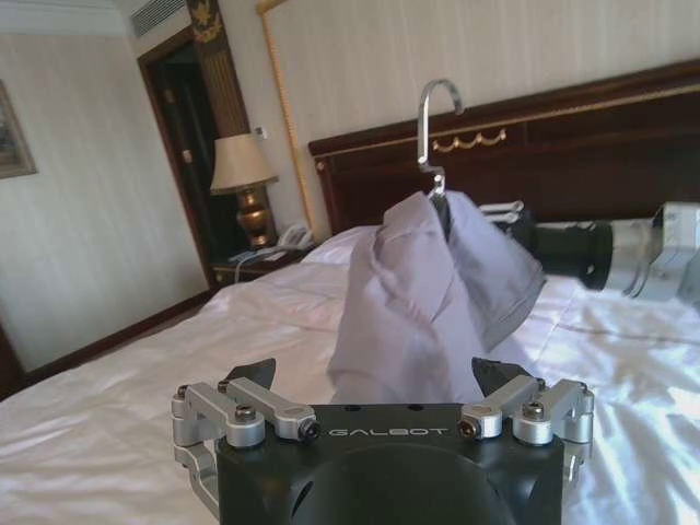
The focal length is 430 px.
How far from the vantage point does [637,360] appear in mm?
884

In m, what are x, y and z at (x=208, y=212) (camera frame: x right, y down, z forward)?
(-1.305, -0.505, 3.912)

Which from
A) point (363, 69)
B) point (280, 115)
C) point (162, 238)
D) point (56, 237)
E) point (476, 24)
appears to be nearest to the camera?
point (476, 24)

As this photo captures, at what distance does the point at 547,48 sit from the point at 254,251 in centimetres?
196.7

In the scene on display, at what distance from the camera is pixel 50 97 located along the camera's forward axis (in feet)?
10.053

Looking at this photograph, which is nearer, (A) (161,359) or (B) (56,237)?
(A) (161,359)

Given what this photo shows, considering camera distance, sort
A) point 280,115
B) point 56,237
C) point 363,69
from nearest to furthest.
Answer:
point 363,69 → point 280,115 → point 56,237

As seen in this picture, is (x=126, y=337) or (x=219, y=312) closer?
(x=219, y=312)

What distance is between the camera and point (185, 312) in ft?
12.829

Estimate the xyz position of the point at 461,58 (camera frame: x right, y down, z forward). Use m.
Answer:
(0.488, -0.940, 1.919)

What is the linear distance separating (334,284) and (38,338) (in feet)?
8.579

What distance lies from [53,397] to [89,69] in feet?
9.533

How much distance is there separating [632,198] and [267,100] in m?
2.111

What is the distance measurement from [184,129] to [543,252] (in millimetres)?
3842

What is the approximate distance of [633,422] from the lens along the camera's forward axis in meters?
0.763

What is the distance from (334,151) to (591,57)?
1319mm

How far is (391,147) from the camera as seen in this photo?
2.239 metres

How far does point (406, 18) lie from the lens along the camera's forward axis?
2004mm

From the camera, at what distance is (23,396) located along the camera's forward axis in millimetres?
1378

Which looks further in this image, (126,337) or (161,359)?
(126,337)

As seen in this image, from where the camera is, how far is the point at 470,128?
1946mm

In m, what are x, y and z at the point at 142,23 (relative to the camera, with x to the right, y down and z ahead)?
(-1.596, -1.868, 3.257)

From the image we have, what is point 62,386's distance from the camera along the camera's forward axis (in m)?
1.395
